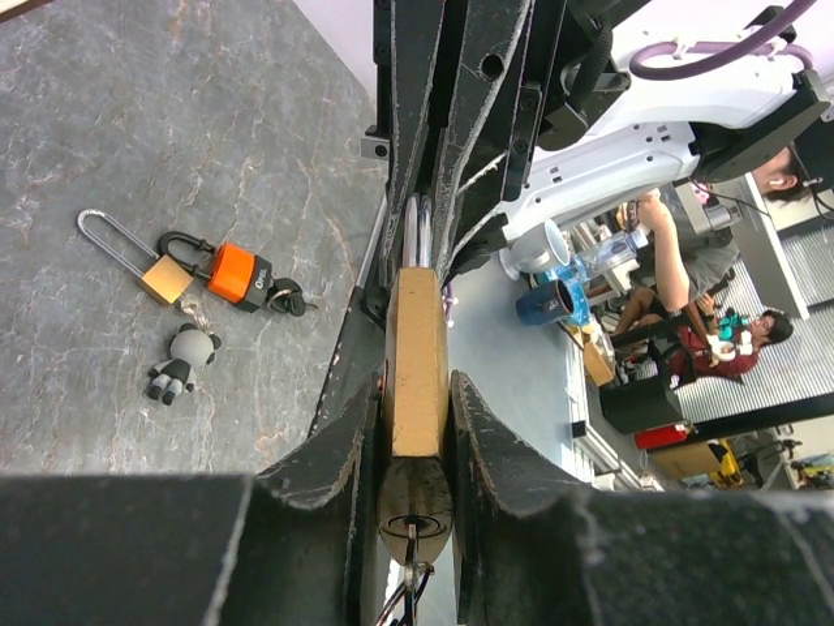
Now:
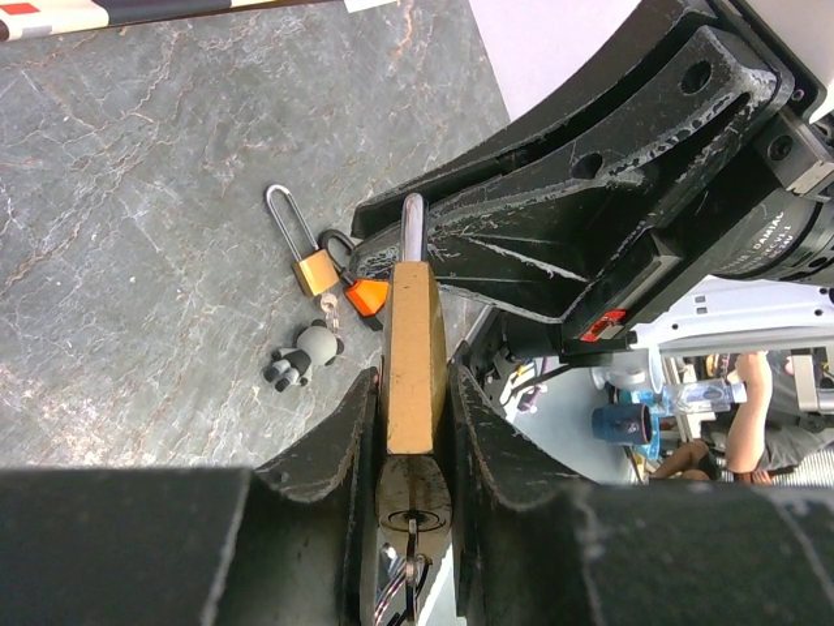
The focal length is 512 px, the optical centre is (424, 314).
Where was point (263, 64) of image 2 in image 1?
[17, 89]
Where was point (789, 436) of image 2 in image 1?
[704, 260]
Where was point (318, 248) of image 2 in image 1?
[159, 256]
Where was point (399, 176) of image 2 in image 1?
[227, 153]
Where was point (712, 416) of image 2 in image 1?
[635, 264]
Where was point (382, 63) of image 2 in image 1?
[162, 41]
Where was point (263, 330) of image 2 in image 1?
[130, 355]
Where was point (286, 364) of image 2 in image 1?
[165, 378]
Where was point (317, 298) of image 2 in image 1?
[176, 303]
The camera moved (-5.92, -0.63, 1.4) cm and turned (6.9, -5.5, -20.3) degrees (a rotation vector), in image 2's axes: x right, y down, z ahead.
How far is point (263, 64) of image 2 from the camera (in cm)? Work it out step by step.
Same point in image 1: (17, 89)
Lens distortion: small
Corrected for the turn = (17, 89) rotated by (-6.9, 5.5, 20.3) degrees = (189, 66)
Shift in x = 189 - 263 = -74 px
Pixels from centre = 189 - 424 = -235 px
Depth = (focal length * move right - pixels from centre * move ahead) / shift = (512 * (-5.92) - (-235) * 1.4) / (-74) = (-3031.04 - (-329)) / (-74) = -2702.04 / (-74) = 36.5 cm
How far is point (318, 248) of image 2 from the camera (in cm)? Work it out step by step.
Same point in image 1: (159, 256)
Lens distortion: small
Corrected for the turn = (159, 256) rotated by (-6.9, 5.5, 20.3) degrees = (245, 243)
Shift in x = 245 - 318 = -73 px
Pixels from centre = 245 - 424 = -179 px
Depth = (focal length * move right - pixels from centre * move ahead) / shift = (512 * (-5.92) - (-179) * 1.4) / (-73) = (-3031.04 - (-250.6)) / (-73) = -2780.44 / (-73) = 38.1 cm
